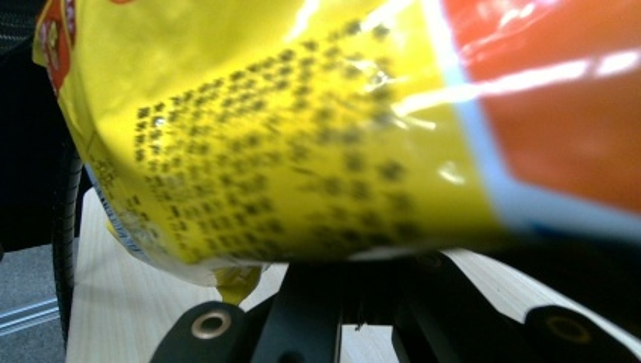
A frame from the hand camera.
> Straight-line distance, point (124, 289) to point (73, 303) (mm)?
32mm
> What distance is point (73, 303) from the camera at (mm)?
223mm
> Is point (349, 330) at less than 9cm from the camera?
no
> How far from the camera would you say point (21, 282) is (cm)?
104.4cm
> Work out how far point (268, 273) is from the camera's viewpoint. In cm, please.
24.7cm
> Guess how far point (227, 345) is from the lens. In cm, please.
5.4cm
